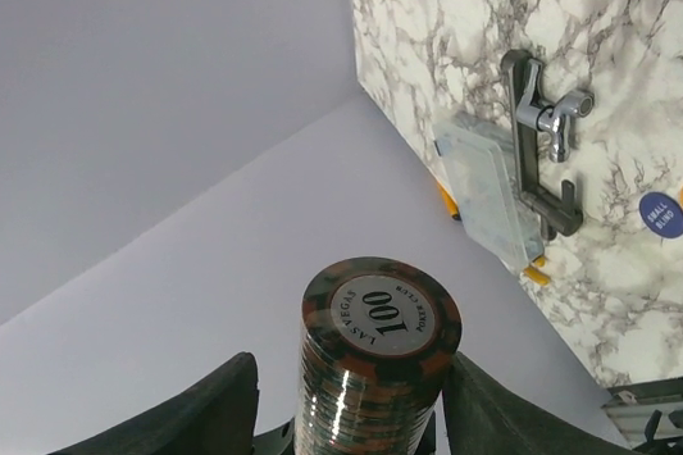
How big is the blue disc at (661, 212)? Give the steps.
Physical size ≈ 4.7 cm
Edge pixels: (651, 192), (674, 237)
Size in pixels = √((674 − 651)² + (237 − 192)²) = 51 px
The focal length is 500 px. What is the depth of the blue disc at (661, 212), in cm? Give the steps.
Depth = focal length × physical size ÷ size in pixels = 500 × 4.7 ÷ 51 = 46.1 cm
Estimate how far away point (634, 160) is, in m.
0.45
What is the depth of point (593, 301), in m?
0.67
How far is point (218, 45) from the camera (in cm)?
71.2
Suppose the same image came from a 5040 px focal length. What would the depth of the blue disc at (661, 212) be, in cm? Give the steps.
Depth = focal length × physical size ÷ size in pixels = 5040 × 4.7 ÷ 51 = 464.5 cm
